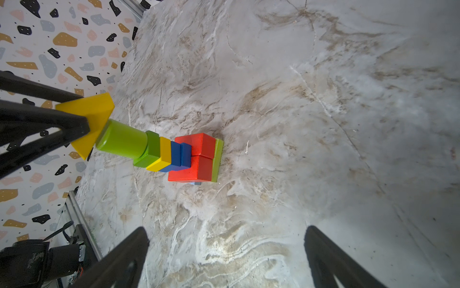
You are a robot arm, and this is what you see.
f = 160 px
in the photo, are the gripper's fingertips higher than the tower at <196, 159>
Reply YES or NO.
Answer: NO.
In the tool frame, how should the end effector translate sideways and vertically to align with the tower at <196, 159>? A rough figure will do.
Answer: Left: 0.04 metres; down: 0.03 metres.
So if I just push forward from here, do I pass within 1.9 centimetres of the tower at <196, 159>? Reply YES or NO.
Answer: NO.
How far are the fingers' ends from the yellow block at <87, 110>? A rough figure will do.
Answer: About 0.15 metres.
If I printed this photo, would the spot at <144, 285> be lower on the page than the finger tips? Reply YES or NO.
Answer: YES.
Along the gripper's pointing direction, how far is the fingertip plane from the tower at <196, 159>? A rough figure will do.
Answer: About 0.12 metres.
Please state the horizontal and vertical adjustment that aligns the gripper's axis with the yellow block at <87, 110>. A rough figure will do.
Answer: Left: 0.12 metres; up: 0.05 metres.
